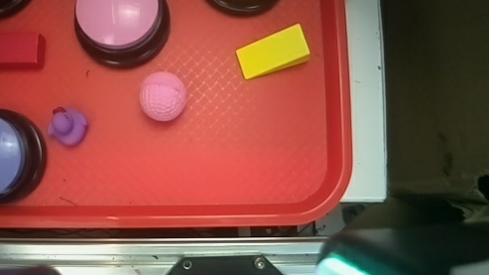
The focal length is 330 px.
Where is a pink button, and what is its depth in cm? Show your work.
Pixel: (116, 3)
Edges: (75, 8), (158, 8)
Apparent size = 158 - 75 = 83 px
Physical size ≈ 6.9 cm
Distance = focal length * physical size / apparent size = 330 * 6.9 / 83 = 27.4 cm
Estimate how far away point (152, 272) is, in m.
0.287
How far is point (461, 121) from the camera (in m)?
0.272
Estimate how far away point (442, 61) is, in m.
0.283
